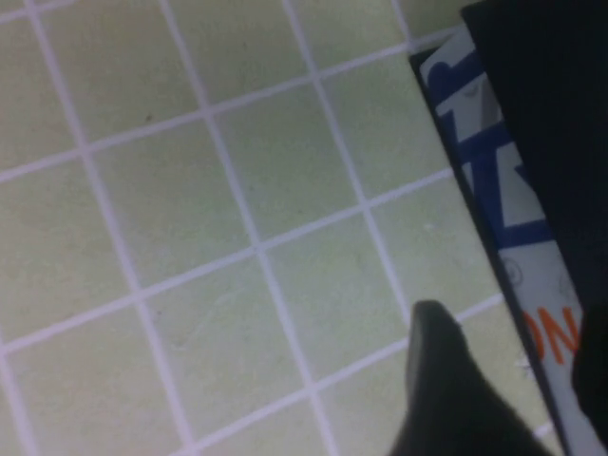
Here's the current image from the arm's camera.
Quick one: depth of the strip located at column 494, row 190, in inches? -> 7.8 in
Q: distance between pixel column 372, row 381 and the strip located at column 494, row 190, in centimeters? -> 7.7 cm
